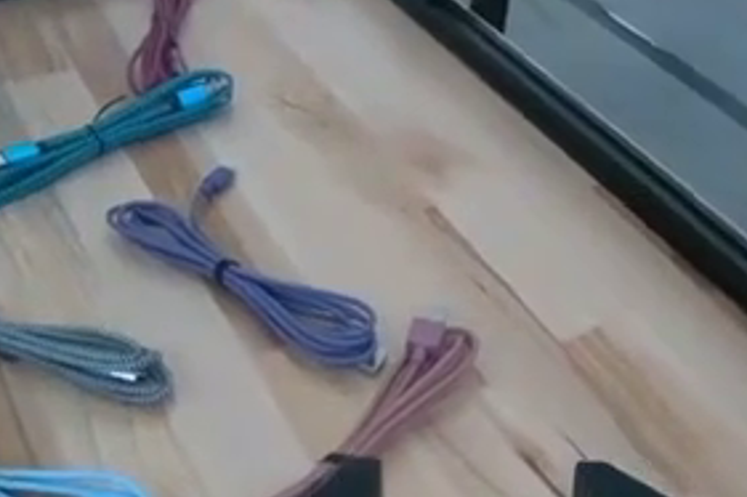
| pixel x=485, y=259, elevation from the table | 0 mm |
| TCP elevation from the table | 206 mm |
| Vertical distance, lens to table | 299 mm |
